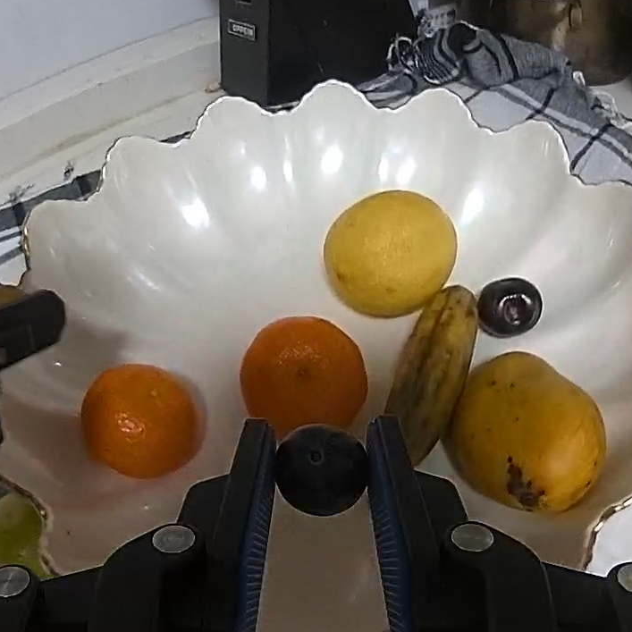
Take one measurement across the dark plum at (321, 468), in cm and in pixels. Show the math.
Actual size ≈ 1.9 cm
Endpoints: (321, 425), (321, 517)
Size in the image = 517 − 425 = 92 px
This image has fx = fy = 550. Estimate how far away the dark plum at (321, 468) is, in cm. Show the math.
Depth = focal length × actual size / size in the image = 550 × 1.9 / 92 = 11.4 cm
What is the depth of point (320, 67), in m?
0.418
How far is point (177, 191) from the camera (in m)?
0.290
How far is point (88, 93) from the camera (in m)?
0.425
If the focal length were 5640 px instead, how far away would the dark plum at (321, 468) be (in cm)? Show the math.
Depth = focal length × actual size / size in the image = 5640 × 1.9 / 92 = 116.5 cm
